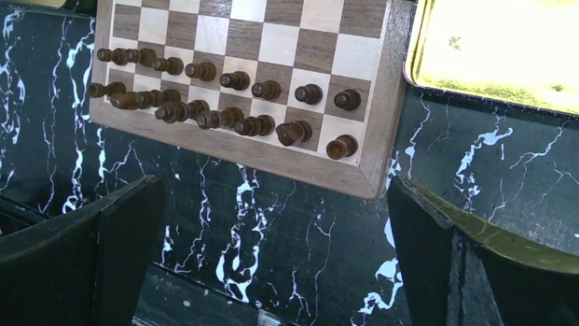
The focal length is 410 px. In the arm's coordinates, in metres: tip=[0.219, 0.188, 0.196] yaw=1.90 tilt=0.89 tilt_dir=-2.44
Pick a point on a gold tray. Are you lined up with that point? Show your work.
Gold tray: at (550, 31)
Going straight down, the gripper lands at: (368, 149)
Gap right in the image ≈ 0.115 m
Gap up in the image ≈ 0.080 m
Image right, in the arm's axes = (cos(yaw), sin(yaw)) = (cos(1.90), sin(1.90)) = (-0.323, 0.946)
Image up, in the arm's axes = (-sin(yaw), cos(yaw)) = (-0.946, -0.323)
Move = gap right * image right + gap up * image up = 0.115 * (-0.323, 0.946) + 0.080 * (-0.946, -0.323) = (-0.113, 0.083) m
Target = tip + move = (0.219, 0.188) + (-0.113, 0.083) = (0.106, 0.271) m
Length of the move = sqrt((-0.113)^2 + 0.083^2) = 0.140 m
Lined up (within 0.02 m)? 0.140 >= 0.02, so no
